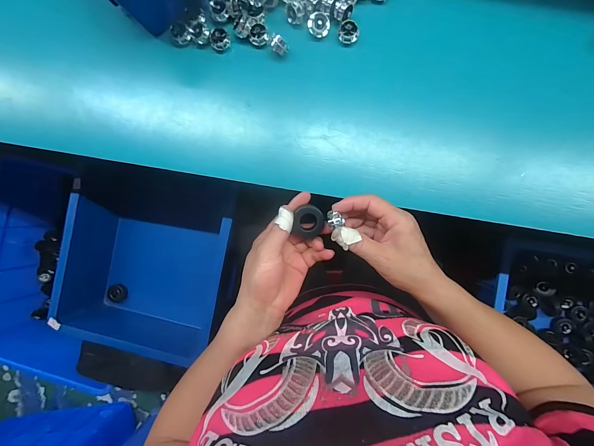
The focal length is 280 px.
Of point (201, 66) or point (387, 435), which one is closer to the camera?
point (387, 435)

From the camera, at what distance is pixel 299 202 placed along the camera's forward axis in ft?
1.104

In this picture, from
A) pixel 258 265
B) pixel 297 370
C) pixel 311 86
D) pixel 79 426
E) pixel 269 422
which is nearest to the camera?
pixel 269 422

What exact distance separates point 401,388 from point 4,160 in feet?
4.093

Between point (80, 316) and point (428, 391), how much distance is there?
2.254 feet

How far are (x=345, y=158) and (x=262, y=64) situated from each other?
159 mm

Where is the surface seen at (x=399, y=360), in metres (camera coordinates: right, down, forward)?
(0.090, 0.119, 0.241)

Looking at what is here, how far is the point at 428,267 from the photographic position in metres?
0.282

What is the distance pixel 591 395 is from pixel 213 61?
55.2 centimetres

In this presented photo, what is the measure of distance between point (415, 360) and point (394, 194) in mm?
181

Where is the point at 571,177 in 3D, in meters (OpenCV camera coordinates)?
(0.327, -0.054, 0.321)

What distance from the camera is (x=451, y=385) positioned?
21.2cm

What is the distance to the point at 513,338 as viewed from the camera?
0.978 feet

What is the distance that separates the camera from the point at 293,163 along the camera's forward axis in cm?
34.7

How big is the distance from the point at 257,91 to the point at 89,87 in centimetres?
22.7

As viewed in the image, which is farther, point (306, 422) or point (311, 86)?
point (311, 86)

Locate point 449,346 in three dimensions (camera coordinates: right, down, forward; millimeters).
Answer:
(140, 112, 250)

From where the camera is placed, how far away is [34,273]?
1.078 m

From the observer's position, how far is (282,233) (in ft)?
1.016

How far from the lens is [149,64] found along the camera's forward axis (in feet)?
1.228

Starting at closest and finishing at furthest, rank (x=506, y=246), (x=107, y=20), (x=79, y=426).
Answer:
(x=107, y=20) → (x=506, y=246) → (x=79, y=426)

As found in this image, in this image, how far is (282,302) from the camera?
31.6cm

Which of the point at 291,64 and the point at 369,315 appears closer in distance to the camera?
the point at 369,315
